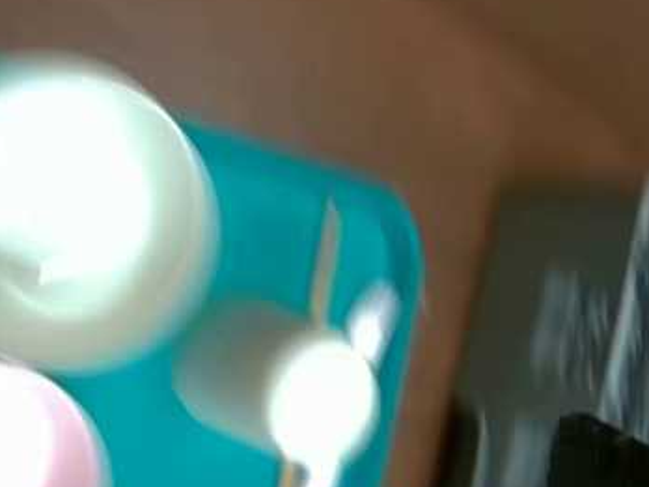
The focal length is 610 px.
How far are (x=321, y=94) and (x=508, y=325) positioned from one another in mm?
191

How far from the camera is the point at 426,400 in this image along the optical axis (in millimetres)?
420

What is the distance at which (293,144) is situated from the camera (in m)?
0.35

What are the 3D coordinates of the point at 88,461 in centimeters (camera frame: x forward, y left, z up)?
(23.8, 9.5, -8.8)

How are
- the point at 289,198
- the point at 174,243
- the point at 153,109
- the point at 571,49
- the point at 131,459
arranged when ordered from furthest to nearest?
the point at 571,49 → the point at 289,198 → the point at 131,459 → the point at 174,243 → the point at 153,109

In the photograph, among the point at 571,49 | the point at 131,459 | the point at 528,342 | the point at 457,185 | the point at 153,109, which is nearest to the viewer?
the point at 153,109

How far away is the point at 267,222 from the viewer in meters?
0.33

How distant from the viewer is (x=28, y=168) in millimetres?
253

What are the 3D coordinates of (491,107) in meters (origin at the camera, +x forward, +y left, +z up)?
(0.439, -0.117, 0.097)

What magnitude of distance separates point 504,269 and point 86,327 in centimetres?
27.7

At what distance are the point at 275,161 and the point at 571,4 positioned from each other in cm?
23.2

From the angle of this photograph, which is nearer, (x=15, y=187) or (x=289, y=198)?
(x=15, y=187)

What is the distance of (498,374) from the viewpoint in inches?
15.87

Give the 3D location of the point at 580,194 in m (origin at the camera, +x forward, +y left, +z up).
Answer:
(0.390, -0.157, 0.030)

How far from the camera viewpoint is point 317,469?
358 millimetres

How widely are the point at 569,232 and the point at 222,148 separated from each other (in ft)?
0.73

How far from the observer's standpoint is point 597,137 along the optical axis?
514 millimetres

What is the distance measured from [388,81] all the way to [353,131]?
0.04 metres

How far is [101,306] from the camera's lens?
0.26 metres

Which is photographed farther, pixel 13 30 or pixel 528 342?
pixel 528 342

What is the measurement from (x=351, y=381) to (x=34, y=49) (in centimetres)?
20.7

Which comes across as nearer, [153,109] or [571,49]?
[153,109]

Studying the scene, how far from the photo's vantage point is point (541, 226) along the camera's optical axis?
406 mm
